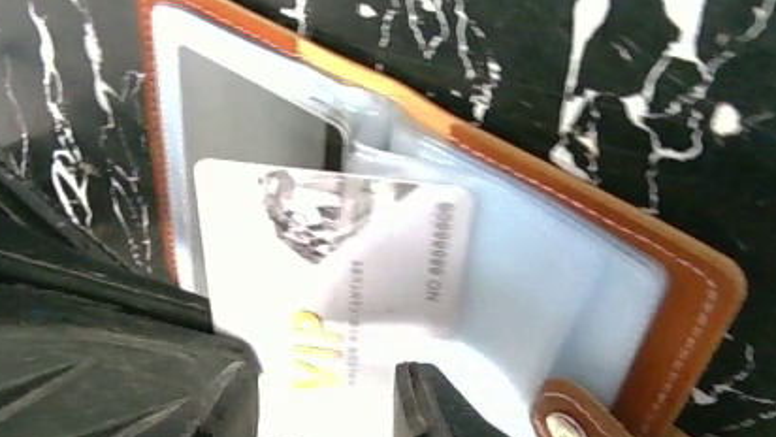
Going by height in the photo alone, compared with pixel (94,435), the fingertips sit higher.
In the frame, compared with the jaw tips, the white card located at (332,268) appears higher.
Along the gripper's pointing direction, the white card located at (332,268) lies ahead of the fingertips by 0.7 in.
